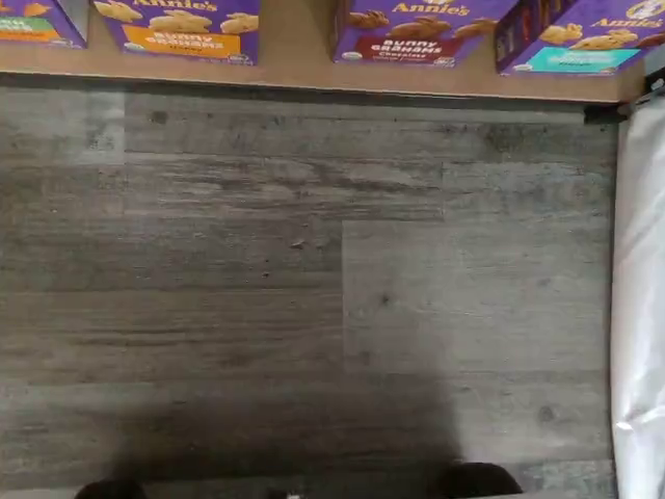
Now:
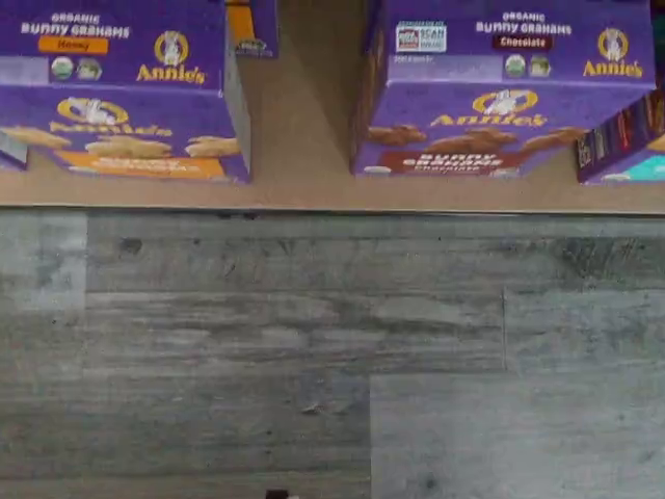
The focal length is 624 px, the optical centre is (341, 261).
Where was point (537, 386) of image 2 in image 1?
[465, 231]
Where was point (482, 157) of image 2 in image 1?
[427, 44]
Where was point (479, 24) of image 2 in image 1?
out of view
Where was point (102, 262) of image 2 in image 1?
[137, 129]
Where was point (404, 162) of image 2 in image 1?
[372, 48]
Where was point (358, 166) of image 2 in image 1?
[339, 52]
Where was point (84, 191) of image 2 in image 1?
[131, 66]
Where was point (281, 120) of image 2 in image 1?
[279, 17]
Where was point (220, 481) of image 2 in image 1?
[231, 295]
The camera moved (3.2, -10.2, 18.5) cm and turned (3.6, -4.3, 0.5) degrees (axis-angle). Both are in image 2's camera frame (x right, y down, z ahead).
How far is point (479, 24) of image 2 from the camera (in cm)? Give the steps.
In image 1: out of view, so can't triangulate
Depth ≈ 30.9 cm
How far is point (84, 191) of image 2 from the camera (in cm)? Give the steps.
In image 1: (131, 66)
Lens distortion: small
Without the rotation = (131, 66) rotated by (-3.6, 4.3, -0.5) degrees = (184, 114)
Shift in x = 184 - 84 = 100 px
Pixels from centre = 184 - 341 = -157 px
Depth = (focal length * move right - pixels from centre * move ahead) / shift = (624 * 3.2 - (-157) * 18.5) / 100 = (1996.8 - (-2904.5)) / 100 = 4901.3 / 100 = 49.0 cm
